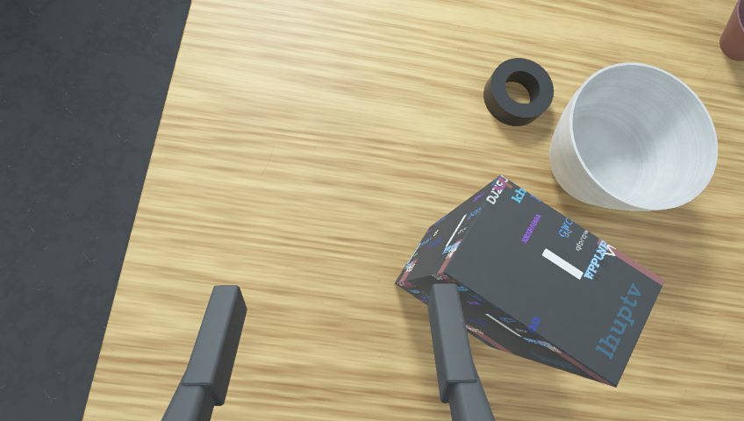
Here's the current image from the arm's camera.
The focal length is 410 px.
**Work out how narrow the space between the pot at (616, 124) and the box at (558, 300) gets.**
7.9 cm

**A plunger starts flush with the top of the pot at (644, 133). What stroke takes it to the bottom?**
6.0 cm

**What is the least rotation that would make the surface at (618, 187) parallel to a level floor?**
0 deg

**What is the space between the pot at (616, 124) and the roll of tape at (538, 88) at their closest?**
1.4 cm

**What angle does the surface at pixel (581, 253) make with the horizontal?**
0 deg

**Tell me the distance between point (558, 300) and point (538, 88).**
24.4 cm

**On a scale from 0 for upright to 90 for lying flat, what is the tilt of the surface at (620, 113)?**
20 deg

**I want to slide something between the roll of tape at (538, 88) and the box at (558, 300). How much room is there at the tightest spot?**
12.2 cm

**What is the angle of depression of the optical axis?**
77 deg

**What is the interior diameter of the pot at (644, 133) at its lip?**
11.7 cm

